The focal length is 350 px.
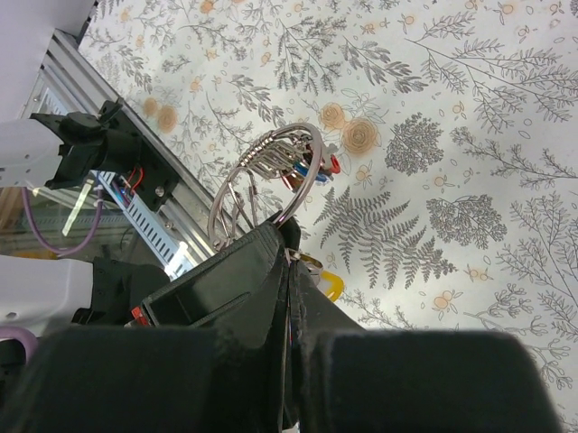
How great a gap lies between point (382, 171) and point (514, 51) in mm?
160

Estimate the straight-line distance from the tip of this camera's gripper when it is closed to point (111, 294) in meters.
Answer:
0.182

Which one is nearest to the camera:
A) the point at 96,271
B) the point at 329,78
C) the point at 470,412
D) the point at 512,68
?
the point at 470,412

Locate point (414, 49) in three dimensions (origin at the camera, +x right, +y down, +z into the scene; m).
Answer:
(0.125, -0.177, 0.361)

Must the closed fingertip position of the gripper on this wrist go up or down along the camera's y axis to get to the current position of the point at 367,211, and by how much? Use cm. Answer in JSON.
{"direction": "up", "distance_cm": 2.8}

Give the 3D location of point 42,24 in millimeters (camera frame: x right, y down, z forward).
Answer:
(-436, -343, 612)

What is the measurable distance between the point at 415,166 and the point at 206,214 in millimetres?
278

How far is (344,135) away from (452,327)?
0.755 feet

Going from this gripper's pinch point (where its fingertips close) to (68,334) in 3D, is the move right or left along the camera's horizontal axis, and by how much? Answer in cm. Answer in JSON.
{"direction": "left", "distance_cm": 2.1}

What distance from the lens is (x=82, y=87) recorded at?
59.6cm

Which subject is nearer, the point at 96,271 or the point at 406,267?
the point at 96,271

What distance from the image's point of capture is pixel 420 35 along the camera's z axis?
0.358 meters

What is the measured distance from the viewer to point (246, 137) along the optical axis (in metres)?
0.454

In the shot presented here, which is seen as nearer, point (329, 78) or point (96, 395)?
point (96, 395)

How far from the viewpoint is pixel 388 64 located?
0.372m

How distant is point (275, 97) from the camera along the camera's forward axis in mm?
434

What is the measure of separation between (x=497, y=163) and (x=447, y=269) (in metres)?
0.111

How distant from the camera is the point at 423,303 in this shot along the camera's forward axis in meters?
0.363

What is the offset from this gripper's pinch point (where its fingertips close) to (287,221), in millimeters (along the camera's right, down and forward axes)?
(-1, -18, 12)

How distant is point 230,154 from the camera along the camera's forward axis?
465 mm

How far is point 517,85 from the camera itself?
322 millimetres

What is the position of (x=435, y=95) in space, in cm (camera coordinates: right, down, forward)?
(14.4, -12.6, 35.3)

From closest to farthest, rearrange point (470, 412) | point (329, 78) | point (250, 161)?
1. point (470, 412)
2. point (250, 161)
3. point (329, 78)

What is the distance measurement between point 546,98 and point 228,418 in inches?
15.18

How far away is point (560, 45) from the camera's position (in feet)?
1.008

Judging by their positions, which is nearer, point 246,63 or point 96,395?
point 96,395

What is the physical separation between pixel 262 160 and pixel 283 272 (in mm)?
110
